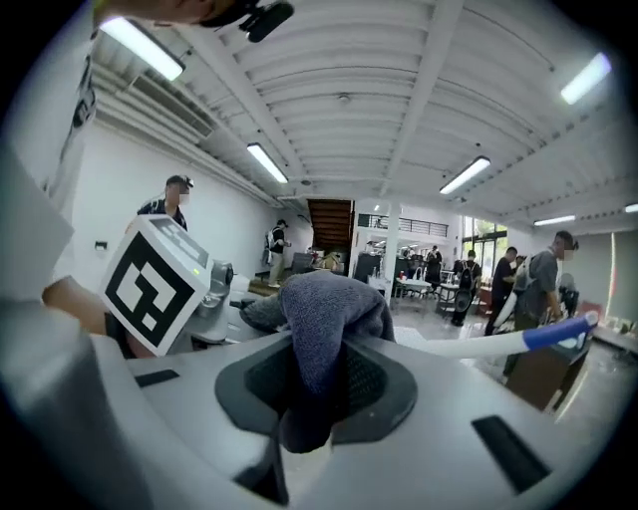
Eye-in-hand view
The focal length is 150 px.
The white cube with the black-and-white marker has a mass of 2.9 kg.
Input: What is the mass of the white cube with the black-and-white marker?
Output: The white cube has a mass of 2.9 kg.
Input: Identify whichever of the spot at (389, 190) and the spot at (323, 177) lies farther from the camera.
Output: The spot at (389, 190).
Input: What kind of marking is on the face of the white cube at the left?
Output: It has a black-and-white square pattern like a fiducial marker.
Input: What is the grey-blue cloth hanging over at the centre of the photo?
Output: It is hanging over a dark, angular pad on the pale device in the foreground.
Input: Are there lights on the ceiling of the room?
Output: Yes, several long lights are on the ceiling.
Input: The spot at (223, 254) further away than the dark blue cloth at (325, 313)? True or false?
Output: True.
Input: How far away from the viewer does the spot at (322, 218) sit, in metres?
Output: 4.42 m.
